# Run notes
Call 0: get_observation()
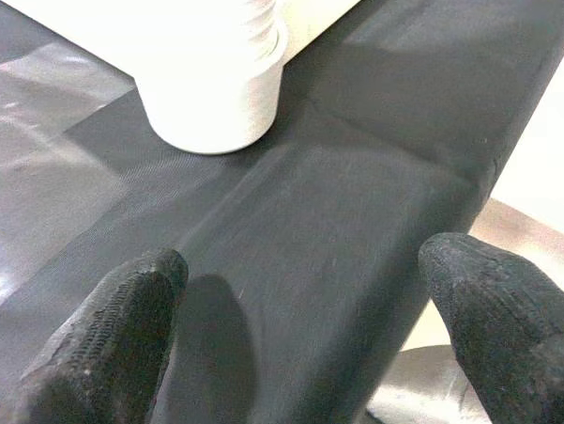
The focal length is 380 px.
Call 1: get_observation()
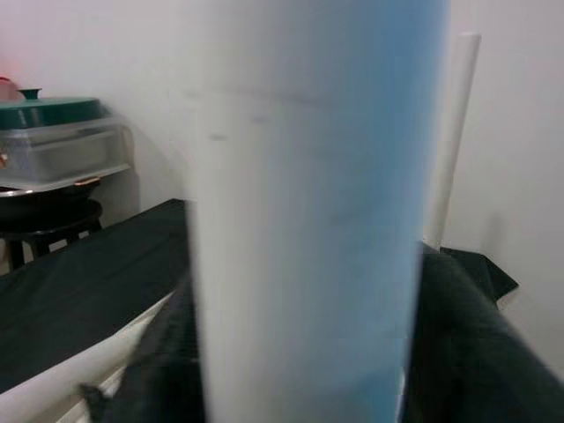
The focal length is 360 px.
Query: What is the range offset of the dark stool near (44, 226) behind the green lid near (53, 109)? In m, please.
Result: Approx. 0.121 metres
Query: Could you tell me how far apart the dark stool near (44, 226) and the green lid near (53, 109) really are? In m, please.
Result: Approx. 0.313 metres
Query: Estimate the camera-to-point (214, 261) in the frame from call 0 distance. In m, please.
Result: Approx. 0.140 metres
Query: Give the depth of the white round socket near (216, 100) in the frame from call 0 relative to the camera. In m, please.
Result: Approx. 0.140 metres
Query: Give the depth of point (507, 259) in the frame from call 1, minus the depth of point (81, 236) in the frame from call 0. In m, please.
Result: 0.571 metres
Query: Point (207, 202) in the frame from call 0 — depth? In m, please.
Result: Approx. 0.155 metres
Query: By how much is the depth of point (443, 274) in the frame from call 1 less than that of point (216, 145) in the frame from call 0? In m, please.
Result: 0.090 metres
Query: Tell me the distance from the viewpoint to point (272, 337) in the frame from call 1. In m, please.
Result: Approx. 0.063 metres
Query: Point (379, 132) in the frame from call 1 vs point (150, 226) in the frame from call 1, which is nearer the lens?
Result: Point (379, 132) in the frame from call 1
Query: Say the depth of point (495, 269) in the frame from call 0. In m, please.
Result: Approx. 0.076 metres
